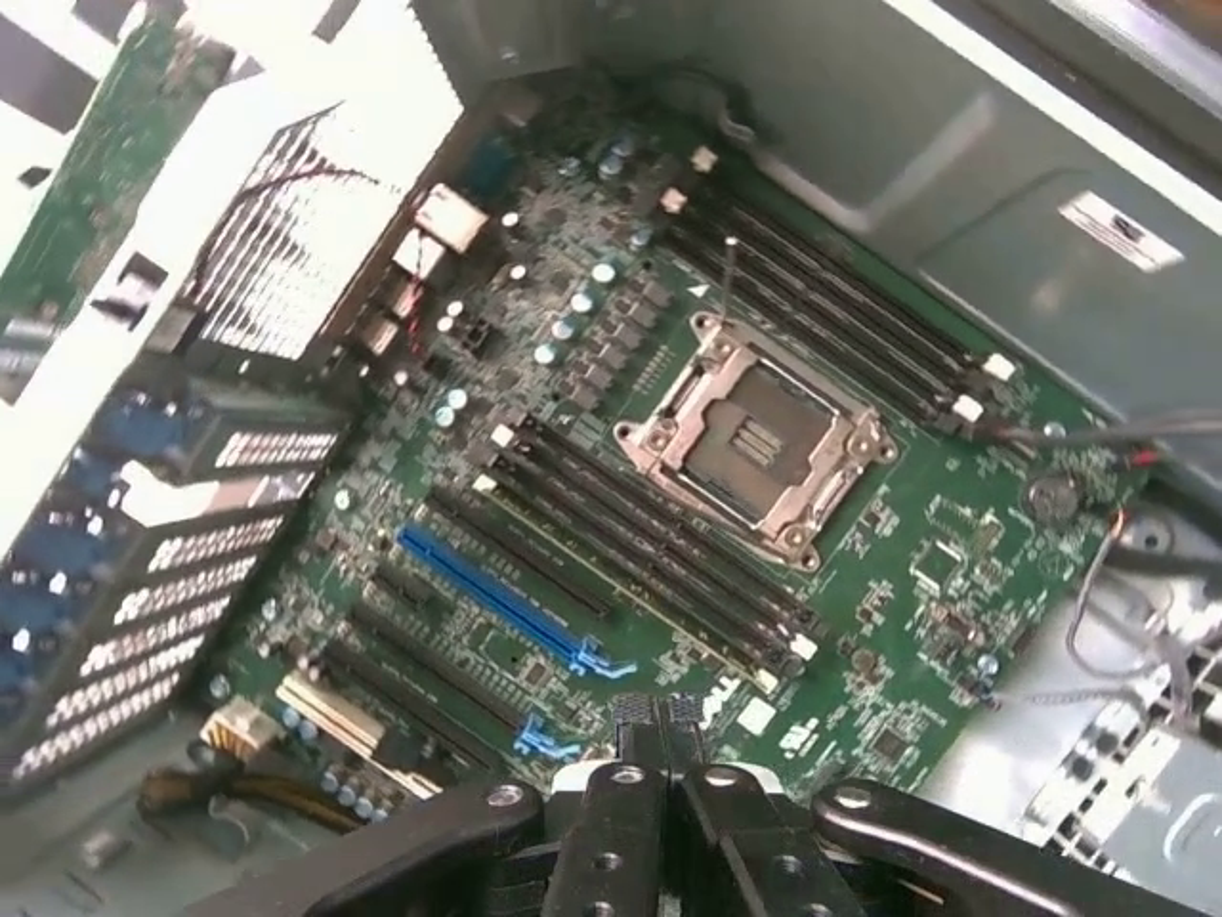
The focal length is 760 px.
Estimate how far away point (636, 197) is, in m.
0.312
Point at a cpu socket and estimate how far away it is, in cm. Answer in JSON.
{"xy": [753, 440], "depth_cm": 31.3}
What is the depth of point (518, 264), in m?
0.305
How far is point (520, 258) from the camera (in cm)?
31.5
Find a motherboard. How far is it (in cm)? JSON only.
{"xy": [663, 453], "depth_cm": 31.1}
